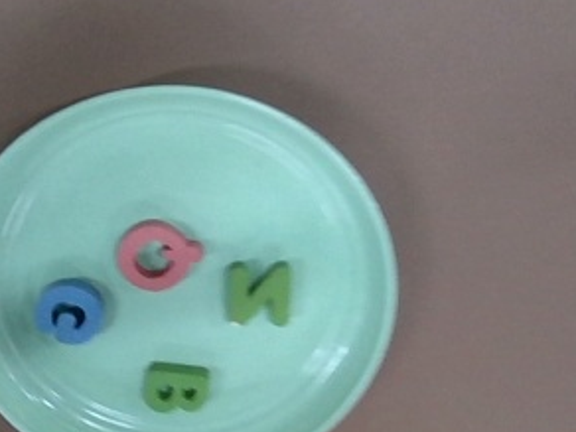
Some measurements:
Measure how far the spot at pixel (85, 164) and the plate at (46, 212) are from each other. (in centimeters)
~2.9 centimetres

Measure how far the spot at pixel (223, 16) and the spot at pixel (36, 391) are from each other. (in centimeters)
~19.6 centimetres

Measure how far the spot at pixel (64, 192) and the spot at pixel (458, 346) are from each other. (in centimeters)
~20.8 centimetres

